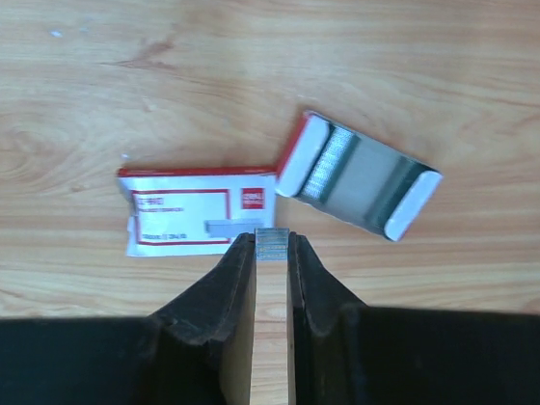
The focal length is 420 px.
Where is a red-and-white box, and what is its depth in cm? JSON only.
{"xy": [201, 204], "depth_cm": 18.1}
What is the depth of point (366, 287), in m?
0.22
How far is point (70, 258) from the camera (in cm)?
19.9
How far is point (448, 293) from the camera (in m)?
0.23
